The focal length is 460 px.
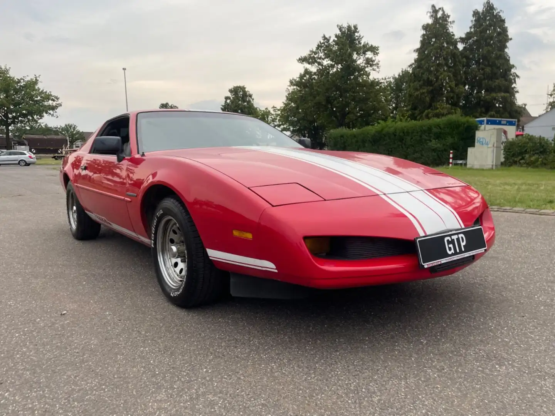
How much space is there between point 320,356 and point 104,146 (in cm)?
225

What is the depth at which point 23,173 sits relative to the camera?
20.3 m

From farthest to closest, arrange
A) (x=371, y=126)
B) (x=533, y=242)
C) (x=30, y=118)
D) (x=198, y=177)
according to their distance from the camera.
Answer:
(x=30, y=118) > (x=371, y=126) > (x=533, y=242) > (x=198, y=177)

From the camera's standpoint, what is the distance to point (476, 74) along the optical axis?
149ft

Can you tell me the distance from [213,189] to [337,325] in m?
0.98

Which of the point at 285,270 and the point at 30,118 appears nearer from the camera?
the point at 285,270

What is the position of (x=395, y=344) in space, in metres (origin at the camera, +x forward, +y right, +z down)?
(2.21, 0.57, 0.66)

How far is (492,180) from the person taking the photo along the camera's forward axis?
1209 cm

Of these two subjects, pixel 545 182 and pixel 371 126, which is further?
pixel 371 126

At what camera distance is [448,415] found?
5.39 feet

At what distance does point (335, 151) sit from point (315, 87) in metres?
39.9

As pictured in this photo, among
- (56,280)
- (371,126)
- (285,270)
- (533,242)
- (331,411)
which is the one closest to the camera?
(331,411)

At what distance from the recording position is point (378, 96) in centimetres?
4103

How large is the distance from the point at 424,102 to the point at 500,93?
24.4 ft

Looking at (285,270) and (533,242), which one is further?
(533,242)

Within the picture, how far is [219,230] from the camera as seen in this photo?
7.55 feet

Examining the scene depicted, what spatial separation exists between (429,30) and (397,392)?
48715mm

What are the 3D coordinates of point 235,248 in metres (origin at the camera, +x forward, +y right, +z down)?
(2.25, -0.21, 0.20)

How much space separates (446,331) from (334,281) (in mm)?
757

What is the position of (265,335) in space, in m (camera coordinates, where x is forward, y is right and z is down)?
(2.34, -0.06, 0.65)

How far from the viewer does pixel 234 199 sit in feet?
7.31

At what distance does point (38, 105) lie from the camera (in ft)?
129

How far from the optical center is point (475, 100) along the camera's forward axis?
45.8 metres
